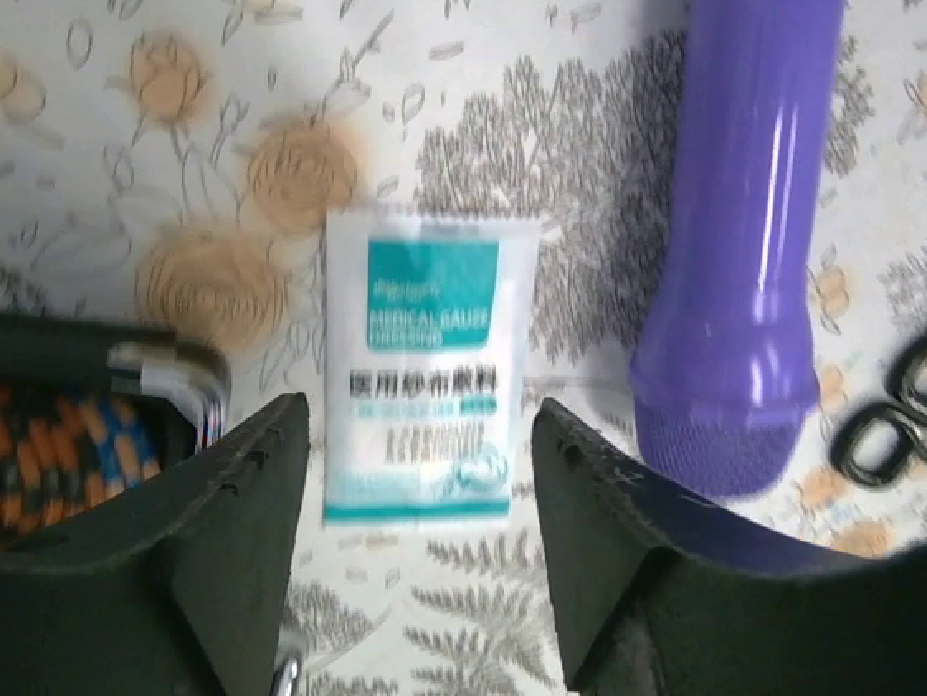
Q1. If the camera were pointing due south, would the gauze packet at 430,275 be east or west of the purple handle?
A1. east

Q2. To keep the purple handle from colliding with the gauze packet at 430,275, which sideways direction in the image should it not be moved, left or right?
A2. left

